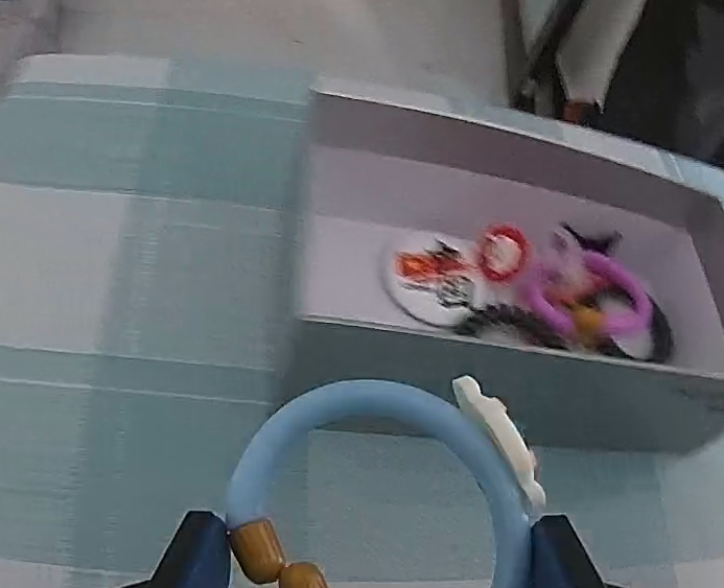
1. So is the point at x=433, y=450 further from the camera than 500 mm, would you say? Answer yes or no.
No
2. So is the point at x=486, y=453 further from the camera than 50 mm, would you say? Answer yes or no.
Yes
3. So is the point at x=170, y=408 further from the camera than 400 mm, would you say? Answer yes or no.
No
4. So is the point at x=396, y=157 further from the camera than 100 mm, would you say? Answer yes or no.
Yes
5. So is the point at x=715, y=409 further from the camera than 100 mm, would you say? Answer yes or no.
Yes
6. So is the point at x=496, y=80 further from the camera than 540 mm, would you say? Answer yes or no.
Yes
